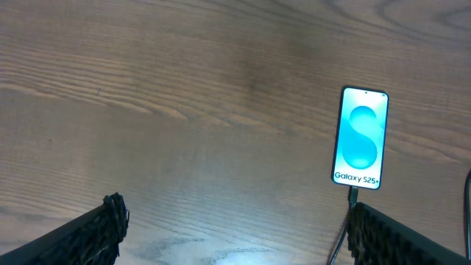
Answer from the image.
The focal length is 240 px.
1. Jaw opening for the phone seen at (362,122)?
I'd estimate 7.4 cm.
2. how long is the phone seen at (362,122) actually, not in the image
Around 15.6 cm, longest side.
